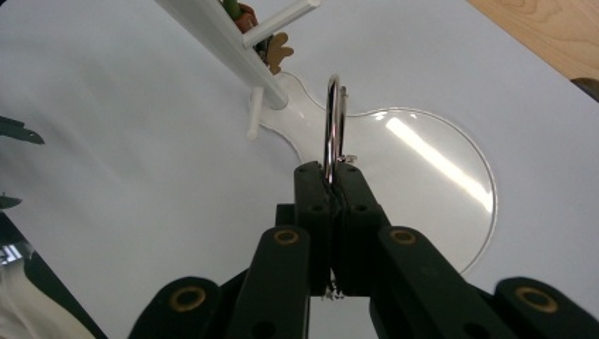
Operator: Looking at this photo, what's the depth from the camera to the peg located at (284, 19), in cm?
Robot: Estimated at 15 centimeters.
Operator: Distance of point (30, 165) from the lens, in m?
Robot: 0.36 meters, roughly.
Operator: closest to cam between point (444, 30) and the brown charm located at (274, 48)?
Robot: Pretty sure it's the brown charm located at (274, 48).
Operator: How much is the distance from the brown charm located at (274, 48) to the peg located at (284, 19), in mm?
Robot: Somewhere around 101 millimeters.
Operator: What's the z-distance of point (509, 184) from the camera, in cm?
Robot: Approximately 27 centimeters.
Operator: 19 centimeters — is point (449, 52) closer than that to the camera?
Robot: no
